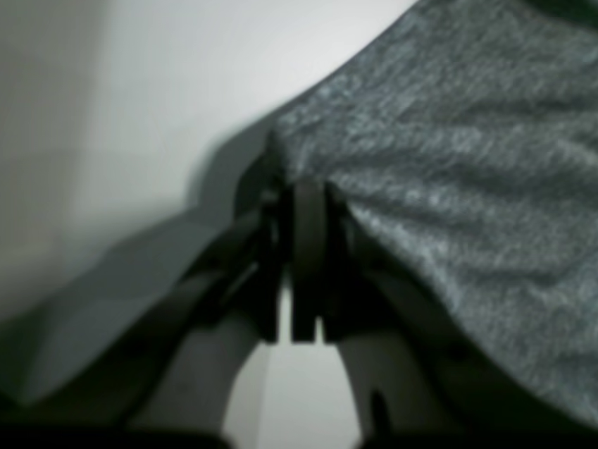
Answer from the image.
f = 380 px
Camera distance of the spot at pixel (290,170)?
133 mm
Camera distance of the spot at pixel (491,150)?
174 mm
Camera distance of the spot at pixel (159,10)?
116 mm
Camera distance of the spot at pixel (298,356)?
144 mm
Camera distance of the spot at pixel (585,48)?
199 mm
